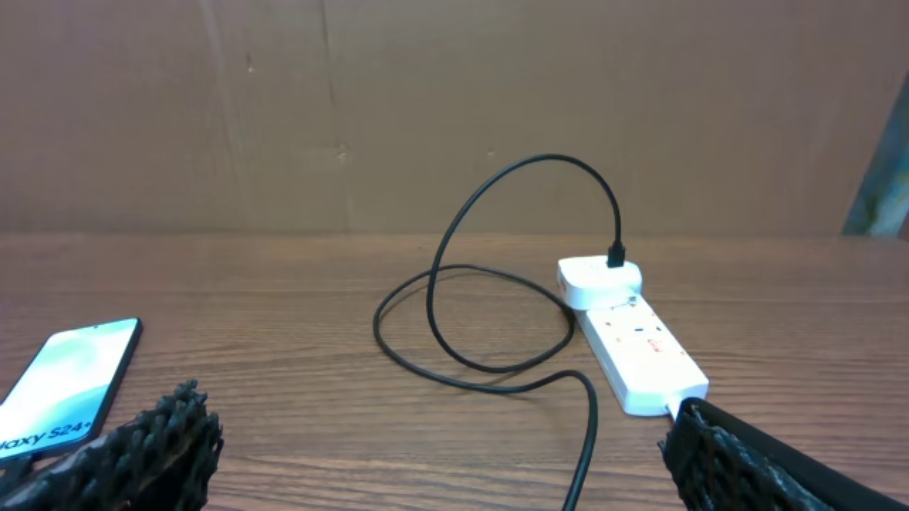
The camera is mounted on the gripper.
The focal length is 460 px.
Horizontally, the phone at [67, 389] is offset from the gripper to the left.
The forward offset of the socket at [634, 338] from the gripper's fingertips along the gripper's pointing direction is 23.9 centimeters.
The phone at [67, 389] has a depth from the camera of 35.7 centimeters.
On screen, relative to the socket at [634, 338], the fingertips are lower.
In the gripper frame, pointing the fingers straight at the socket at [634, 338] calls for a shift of 14.6 centimeters right and 14.5 centimeters down.
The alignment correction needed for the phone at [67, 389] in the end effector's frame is 30.1 centimeters left and 17.4 centimeters down.
